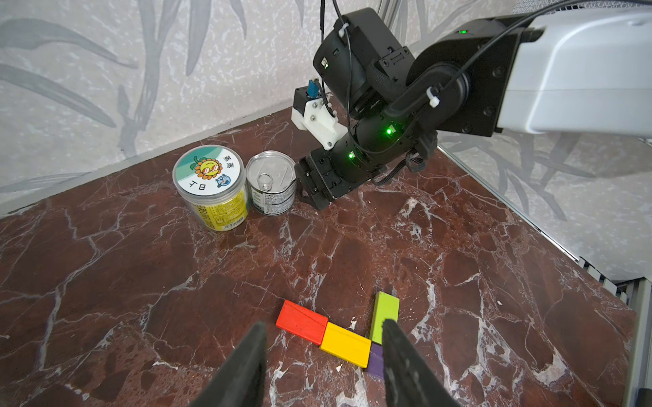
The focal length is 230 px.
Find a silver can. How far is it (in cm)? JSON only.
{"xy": [270, 166], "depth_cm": 34.4}
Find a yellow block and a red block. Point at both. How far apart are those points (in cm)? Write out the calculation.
Yellow block: at (342, 344), depth ≈ 28.0 cm
Red block: at (300, 321), depth ≈ 28.5 cm
Offset in the image plane ≈ 5.8 cm
Depth offset = 28.5 - 28.0 = 0.5 cm
Total distance = √(offset in the image plane² + depth offset²) = √(5.8² + 0.5²) = 5.8 cm
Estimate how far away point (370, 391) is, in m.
0.272
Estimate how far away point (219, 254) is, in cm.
32.3
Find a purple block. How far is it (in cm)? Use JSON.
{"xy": [374, 368], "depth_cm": 27.3}
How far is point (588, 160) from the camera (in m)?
0.428
